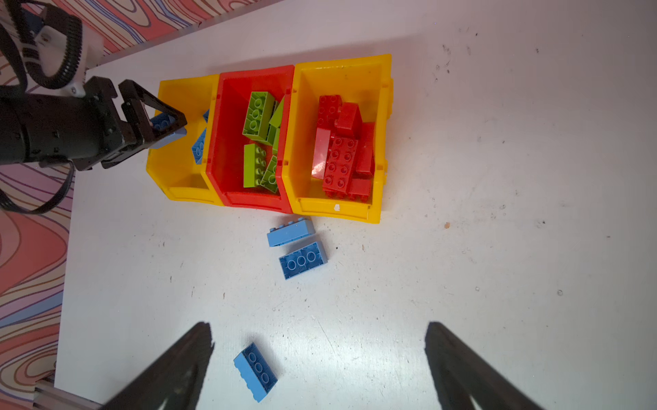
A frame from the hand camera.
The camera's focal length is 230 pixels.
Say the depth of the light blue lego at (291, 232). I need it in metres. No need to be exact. 0.33 metres
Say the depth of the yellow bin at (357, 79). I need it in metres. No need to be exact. 0.29 metres
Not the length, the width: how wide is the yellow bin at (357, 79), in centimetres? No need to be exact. 12 centimetres
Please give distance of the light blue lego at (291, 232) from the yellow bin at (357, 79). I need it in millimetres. 210 millimetres
